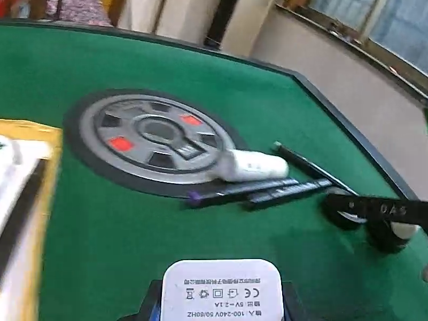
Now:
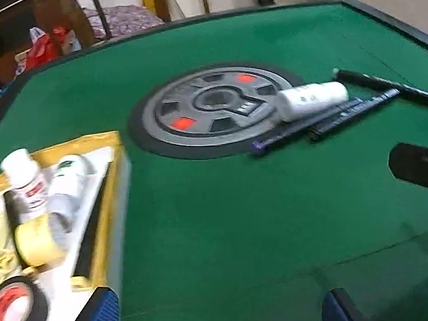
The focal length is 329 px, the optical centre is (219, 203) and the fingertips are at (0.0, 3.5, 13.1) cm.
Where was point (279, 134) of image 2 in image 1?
[216, 192]
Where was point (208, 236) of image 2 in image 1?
[129, 279]
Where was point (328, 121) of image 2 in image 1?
[264, 193]
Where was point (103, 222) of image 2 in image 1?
[27, 230]
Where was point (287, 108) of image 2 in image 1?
[231, 168]
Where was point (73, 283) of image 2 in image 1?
out of view
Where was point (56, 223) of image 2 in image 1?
out of view
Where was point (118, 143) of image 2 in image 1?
[58, 144]
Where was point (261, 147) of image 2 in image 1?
[199, 199]
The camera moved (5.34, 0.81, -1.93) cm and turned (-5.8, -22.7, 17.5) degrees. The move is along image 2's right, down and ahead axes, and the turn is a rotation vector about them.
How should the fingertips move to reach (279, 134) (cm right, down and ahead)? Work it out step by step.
In image 1: (216, 192)
Lens distortion: small
Without the rotation = (216, 192) rotated by (5.8, 22.7, -17.5) degrees = (343, 137)
Disparity in x = 343 - 279 = 64 px
Pixels from centre = 343 - 219 = 124 px
Depth = (focal length * move right - pixels from centre * move ahead) / disparity = (329 * 5.34 - 124 * (-1.93)) / 64 = (1756.86 - (-239.32)) / 64 = 1996.18 / 64 = 31.2 cm
Right of the camera ≈ 5.8 cm
Down from the camera ≈ -6.7 cm
From the fingertips = (right, down, depth) - fingertips = (5.8, -6.7, 31.2) - (0.0, 3.5, 13.1) = (5.8, -10.2, 18.1) cm
Would closing now pinch that exact spot? no
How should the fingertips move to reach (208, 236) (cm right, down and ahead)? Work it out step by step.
In image 1: (129, 279)
Lens distortion: small
Without the rotation = (129, 279) rotated by (5.8, 22.7, -17.5) degrees = (281, 247)
Disparity in x = 281 - 208 = 73 px
Pixels from centre = 281 - 219 = 62 px
Depth = (focal length * move right - pixels from centre * move ahead) / disparity = (329 * 5.34 - 62 * (-1.93)) / 73 = (1756.86 - (-119.66)) / 73 = 1876.52 / 73 = 25.7 cm
Right of the camera = (x - centre x) * depth / focal length = (208 - 219) * 25.7 / 329 = -0.9 cm
Down from the camera = (y - centre y) * depth / focal length = (236 - 203) * 25.7 / 329 = 2.6 cm
From the fingertips = (right, down, depth) - fingertips = (-0.9, 2.6, 25.7) - (0.0, 3.5, 13.1) = (-0.9, -0.9, 12.6) cm
Would closing now pinch that exact spot? no
